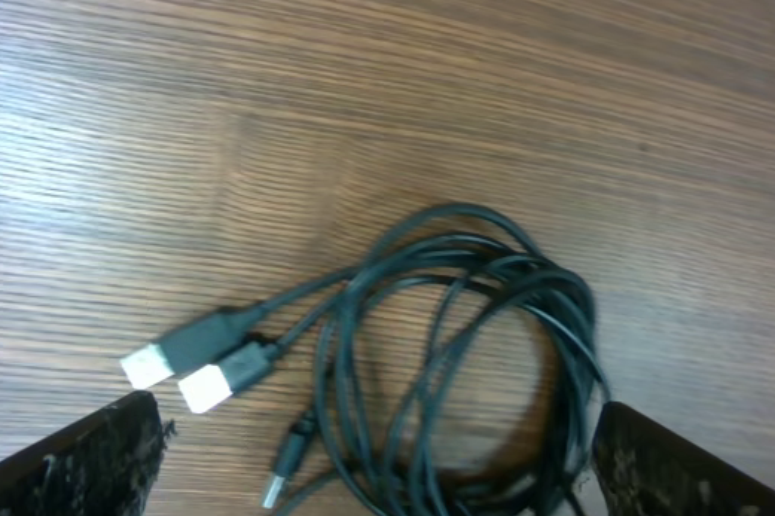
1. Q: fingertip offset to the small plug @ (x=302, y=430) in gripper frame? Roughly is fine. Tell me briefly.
Approximately 3 centimeters left, 6 centimeters down and 6 centimeters forward.
